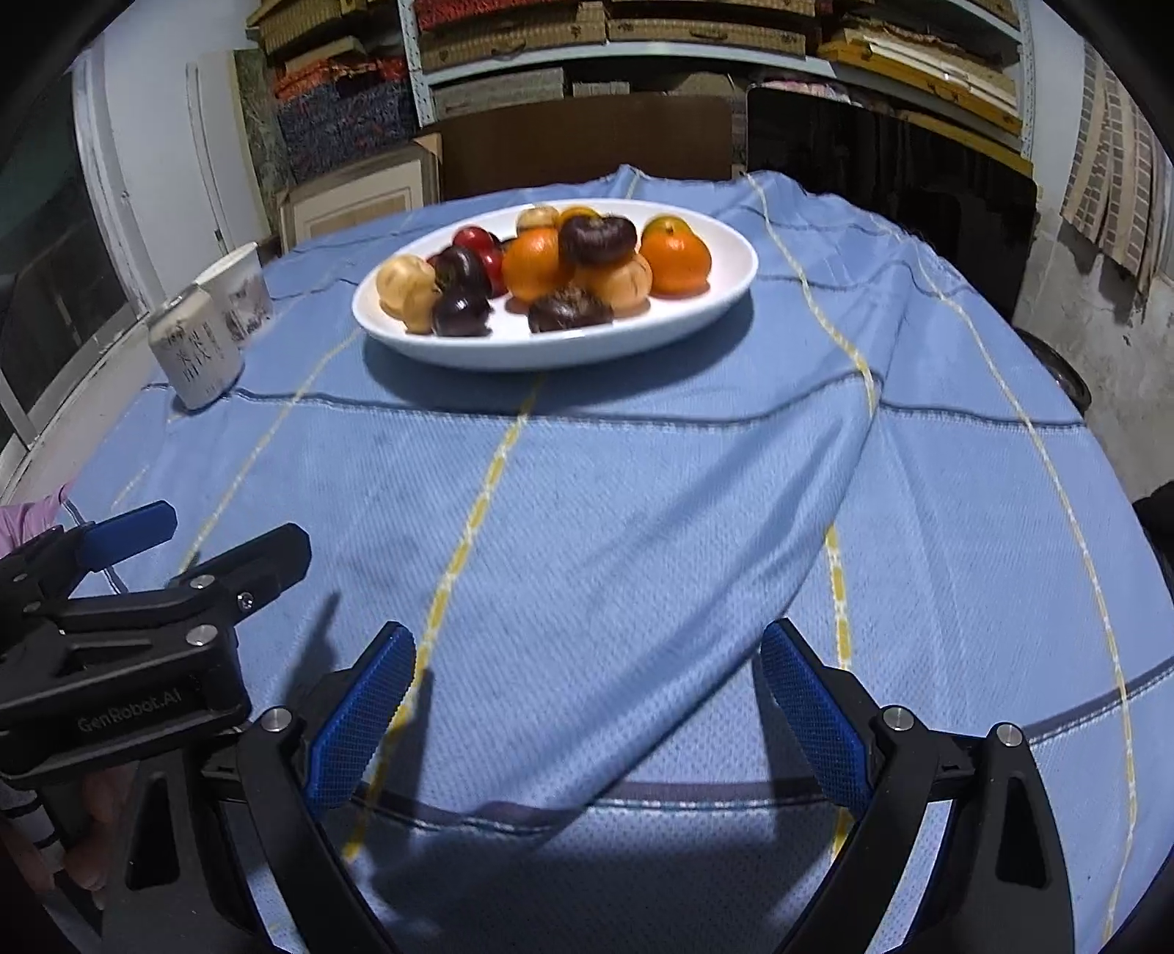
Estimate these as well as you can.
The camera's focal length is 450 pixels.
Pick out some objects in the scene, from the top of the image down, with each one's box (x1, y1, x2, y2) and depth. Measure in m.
blue tablecloth: [73, 168, 1174, 954]; 0.148 m
white oval plate: [352, 198, 759, 371]; 0.172 m
pale yellow fruit: [516, 205, 560, 233]; 0.288 m
white paper cup: [195, 242, 274, 347]; 0.264 m
pale yellow fruit: [575, 253, 653, 316]; 0.218 m
pale yellow fruit: [376, 255, 441, 335]; 0.238 m

